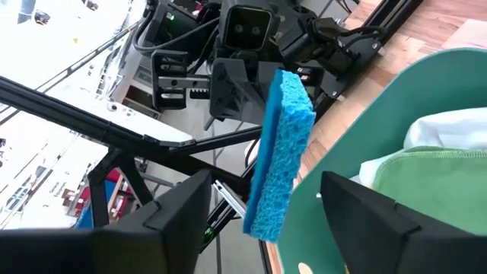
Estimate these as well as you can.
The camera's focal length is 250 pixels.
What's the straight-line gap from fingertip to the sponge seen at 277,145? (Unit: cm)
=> 3.8 cm
